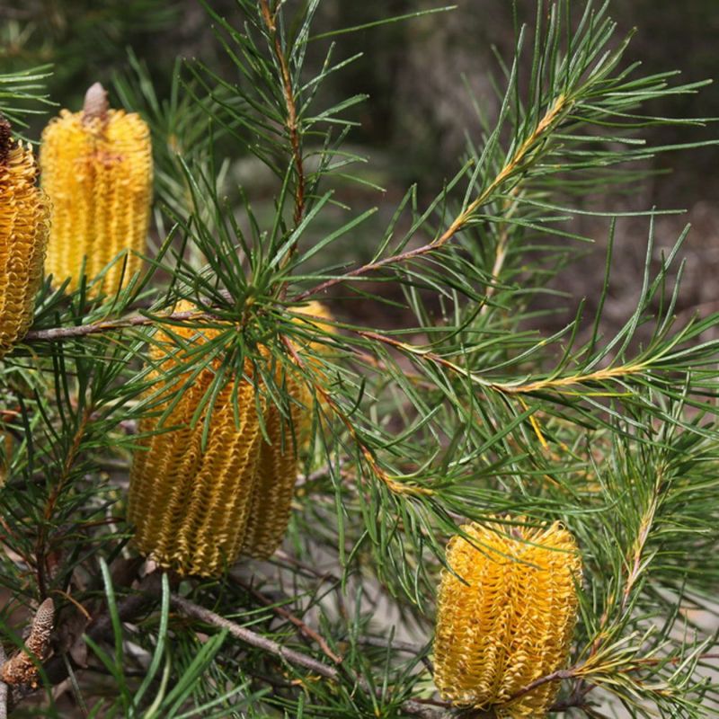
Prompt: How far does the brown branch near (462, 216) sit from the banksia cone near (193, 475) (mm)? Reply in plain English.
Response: About 185 mm, straight-line.

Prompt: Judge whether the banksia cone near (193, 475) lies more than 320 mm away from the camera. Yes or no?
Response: Yes

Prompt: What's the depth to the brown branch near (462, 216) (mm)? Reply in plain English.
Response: The camera is 739 mm from the brown branch near (462, 216).

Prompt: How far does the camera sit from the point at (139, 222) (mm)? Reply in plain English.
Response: Estimated at 926 mm.

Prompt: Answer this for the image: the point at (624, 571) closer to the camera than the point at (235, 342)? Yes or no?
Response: No

